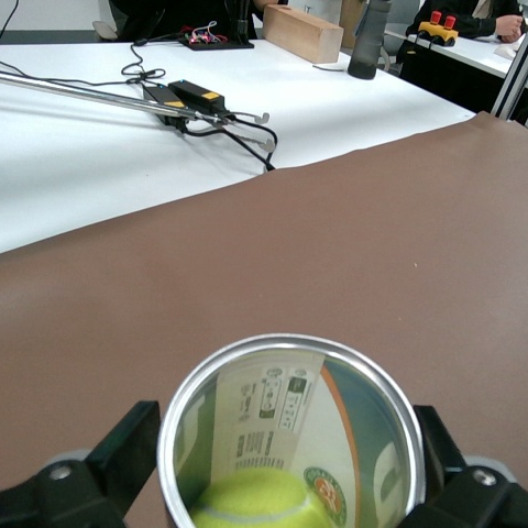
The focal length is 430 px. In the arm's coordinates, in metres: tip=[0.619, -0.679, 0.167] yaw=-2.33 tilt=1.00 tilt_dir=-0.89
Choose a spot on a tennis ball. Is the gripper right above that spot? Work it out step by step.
Tennis ball: pixel (260, 497)
Going straight down, the gripper lands at: (278, 462)
Gap right in the image ≈ -0.005 m
Gap up in the image ≈ -0.009 m
Image right, in the arm's axes = (cos(yaw), sin(yaw)) = (cos(-2.33), sin(-2.33)) = (-0.688, -0.725)
Image up, in the arm's axes = (-sin(yaw), cos(yaw)) = (0.725, -0.688)
Move = gap right · image right + gap up · image up = -0.005 · (-0.688, -0.725) + (-0.009) · (0.725, -0.688) = (-0.003, 0.010) m
Target = tip + move = (0.619, -0.679) + (-0.003, 0.010) = (0.616, -0.669) m
Length of the move = √((-0.003)² + 0.010²) = 0.010 m
Lined up (within 0.02 m)? 0.010 < 0.02, so yes
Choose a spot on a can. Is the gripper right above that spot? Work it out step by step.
Can: pixel (301, 406)
Going straight down, the gripper lands at: (278, 462)
Gap right in the image ≈ 0.005 m
Gap up in the image ≈ 0.008 m
Image right, in the arm's axes = (cos(yaw), sin(yaw)) = (cos(-2.33), sin(-2.33)) = (-0.688, -0.725)
Image up, in the arm's axes = (-sin(yaw), cos(yaw)) = (0.725, -0.688)
Move = gap right · image right + gap up · image up = 0.005 · (-0.688, -0.725) + 0.008 · (0.725, -0.688) = (0.002, -0.009) m
Target = tip + move = (0.619, -0.679) + (0.002, -0.009) = (0.621, -0.688) m
Length of the move = √(0.002² + (-0.009)²) = 0.009 m
Lined up (within 0.02 m)? 0.009 < 0.02, so yes
